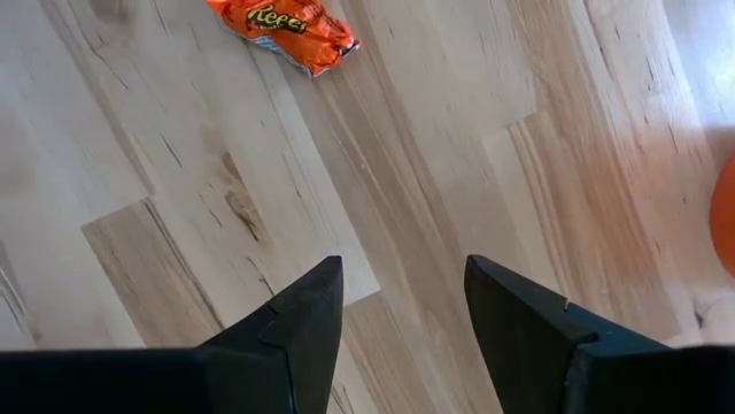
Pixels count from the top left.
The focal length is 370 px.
Relative to the gripper, how far over to the left or right is the orange candy near (289, 27) in inches?
left 2
The orange candy near (289, 27): still ahead of the fingertips after they advance 3 in in the direction they face? (Y/N)
Y
What vertical jog, in the gripper's own frame, puts the fingertips in line with the orange candy near (289, 27) in inches?
up 3
